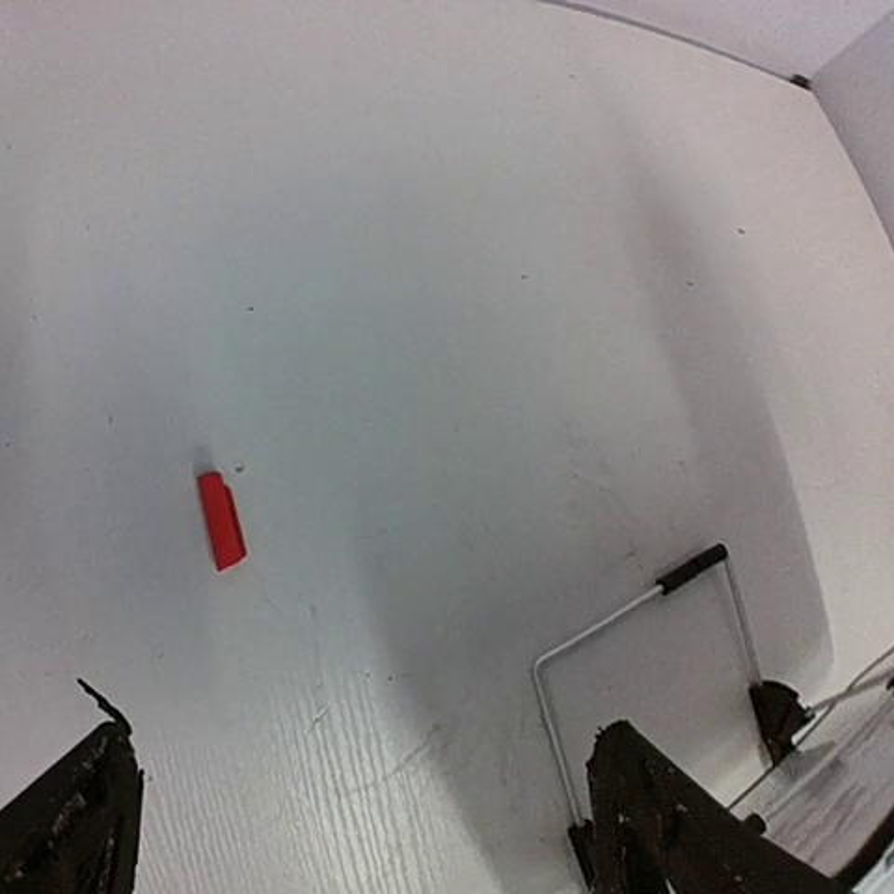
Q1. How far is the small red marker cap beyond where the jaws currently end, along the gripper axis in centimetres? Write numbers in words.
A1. Sixteen centimetres.

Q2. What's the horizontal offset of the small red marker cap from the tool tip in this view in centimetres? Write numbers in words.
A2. Six centimetres left.

